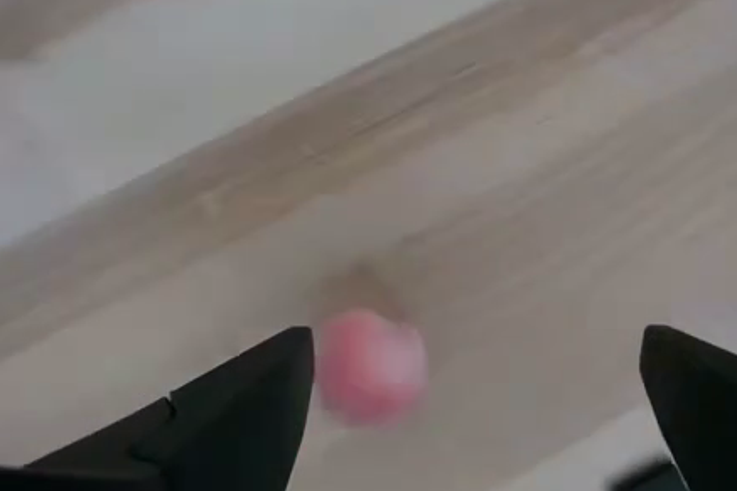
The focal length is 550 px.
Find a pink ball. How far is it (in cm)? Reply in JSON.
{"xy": [373, 366], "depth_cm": 14.5}
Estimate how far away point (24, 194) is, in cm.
14.0
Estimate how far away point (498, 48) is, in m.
0.15
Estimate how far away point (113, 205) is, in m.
0.14
